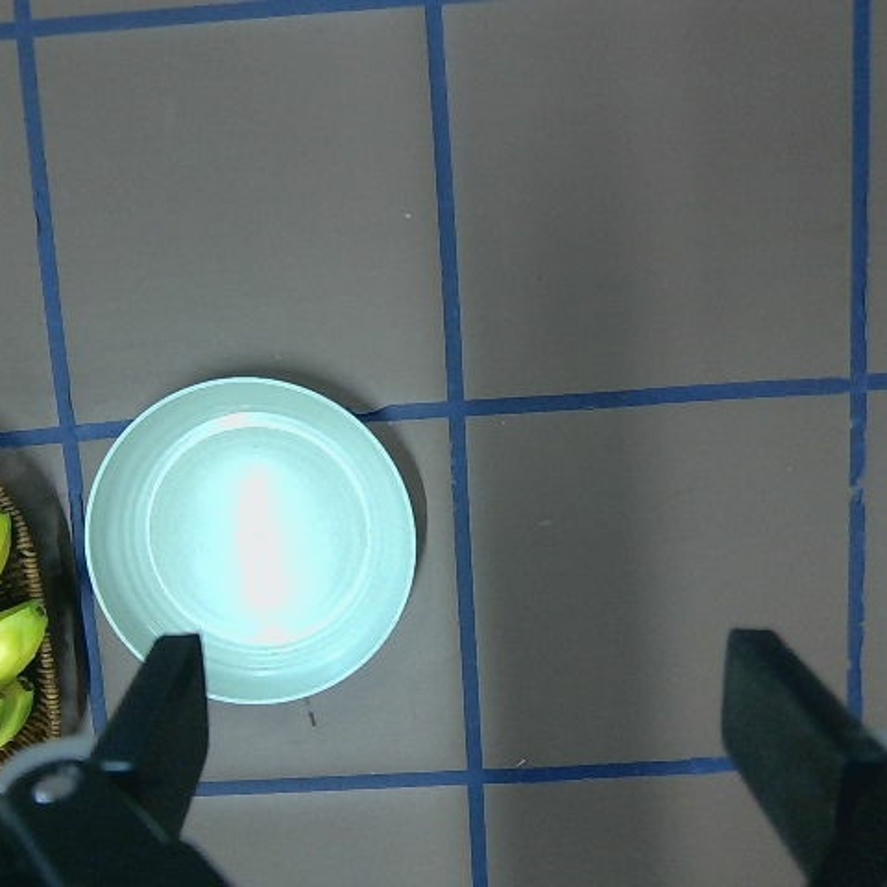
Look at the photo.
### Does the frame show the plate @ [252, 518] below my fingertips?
No.

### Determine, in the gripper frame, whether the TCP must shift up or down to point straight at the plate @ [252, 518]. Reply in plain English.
Go down.

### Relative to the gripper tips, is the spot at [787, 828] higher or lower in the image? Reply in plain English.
The spot at [787, 828] is lower in the image.

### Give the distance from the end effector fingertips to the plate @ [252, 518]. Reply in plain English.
I estimate 15.1 inches.

